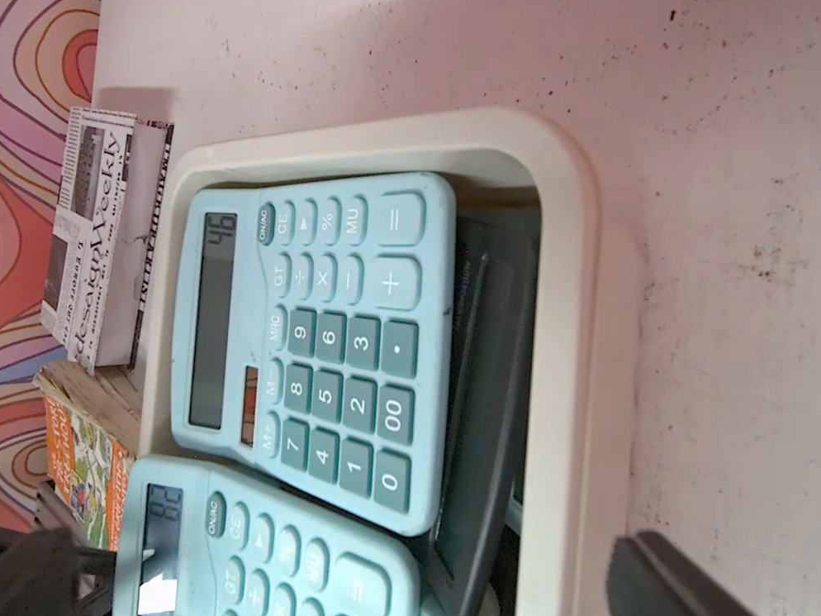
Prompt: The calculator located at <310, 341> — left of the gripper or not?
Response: yes

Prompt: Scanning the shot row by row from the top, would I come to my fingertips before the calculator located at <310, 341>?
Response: No.

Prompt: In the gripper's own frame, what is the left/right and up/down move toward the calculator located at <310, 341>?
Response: It's 0.8 inches left and 1.9 inches down.

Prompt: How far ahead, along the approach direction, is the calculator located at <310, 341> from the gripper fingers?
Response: Close to 5.1 inches.

